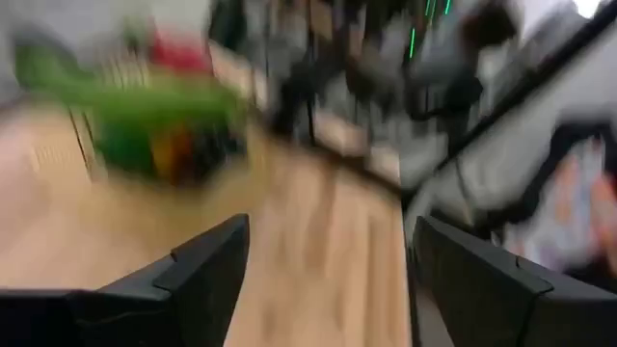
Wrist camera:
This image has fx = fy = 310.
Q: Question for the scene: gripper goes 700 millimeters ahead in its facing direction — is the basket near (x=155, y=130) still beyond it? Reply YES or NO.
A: NO
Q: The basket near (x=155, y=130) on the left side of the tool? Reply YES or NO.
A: YES
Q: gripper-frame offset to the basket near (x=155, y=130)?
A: left: 228 millimeters / down: 33 millimeters / forward: 333 millimeters
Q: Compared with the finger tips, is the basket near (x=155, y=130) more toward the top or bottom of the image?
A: top
